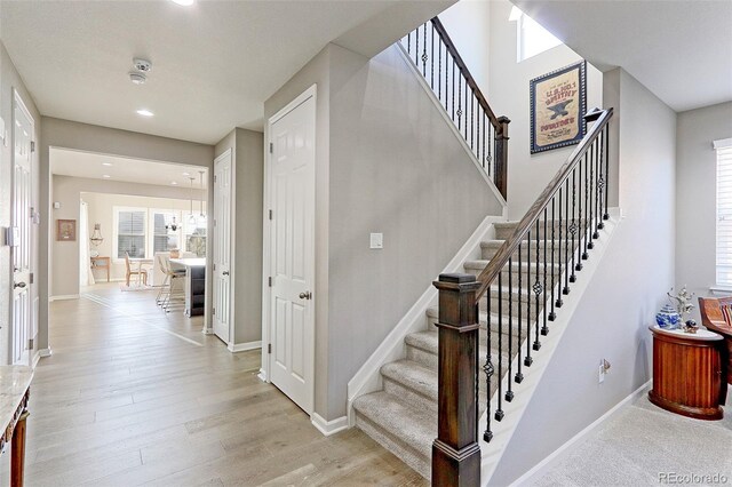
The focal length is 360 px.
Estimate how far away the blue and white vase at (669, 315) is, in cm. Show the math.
Opposite edges: (655, 317), (680, 317)
True size ≈ 20.8 cm
Size in pixels = 680 − 655 = 25 px
Distance = focal length × true size / size in pixels = 360 × 20.8 / 25 = 299.5 cm
